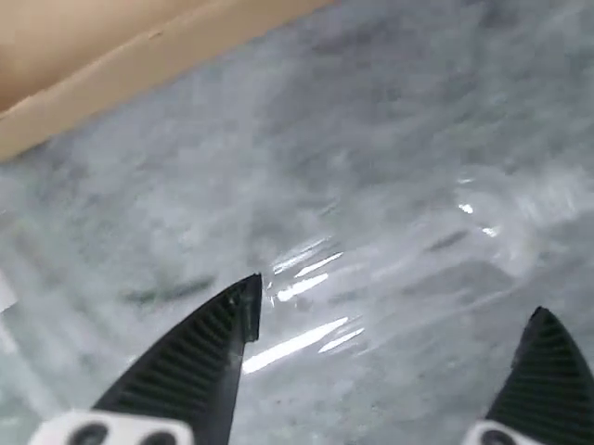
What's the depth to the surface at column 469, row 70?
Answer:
Approx. 5.2in.
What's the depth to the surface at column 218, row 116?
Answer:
Approx. 5.8in.
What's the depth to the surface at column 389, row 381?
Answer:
Approx. 6.8in.
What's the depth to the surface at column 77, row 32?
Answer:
Approx. 5.8in.
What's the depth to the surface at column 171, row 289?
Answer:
Approx. 6.8in.
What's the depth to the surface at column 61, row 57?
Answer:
Approx. 6.0in.
